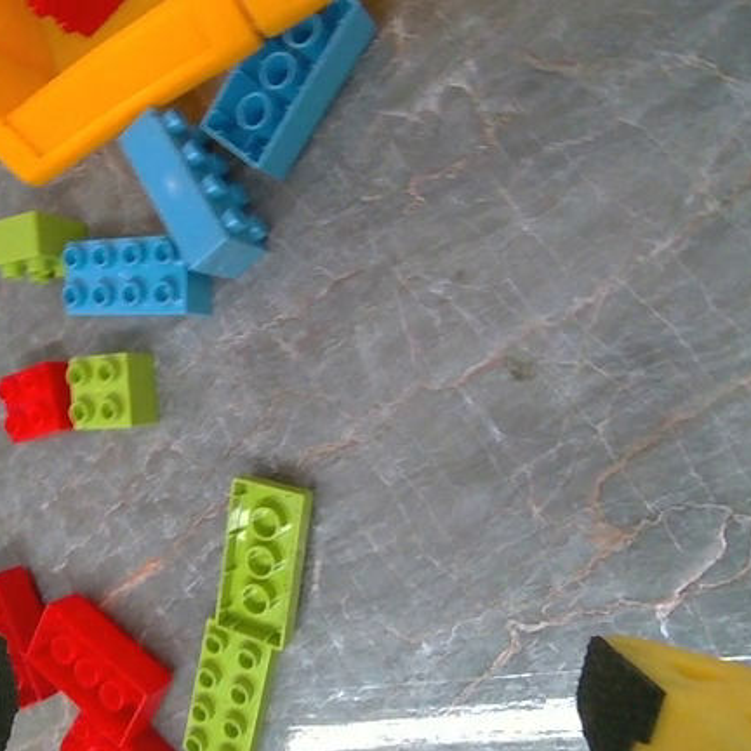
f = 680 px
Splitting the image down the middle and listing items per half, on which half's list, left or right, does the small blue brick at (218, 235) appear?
left
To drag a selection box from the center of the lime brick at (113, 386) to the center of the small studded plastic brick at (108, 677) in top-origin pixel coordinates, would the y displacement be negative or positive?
positive
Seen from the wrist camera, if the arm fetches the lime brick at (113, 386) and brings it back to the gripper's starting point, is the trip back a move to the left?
no
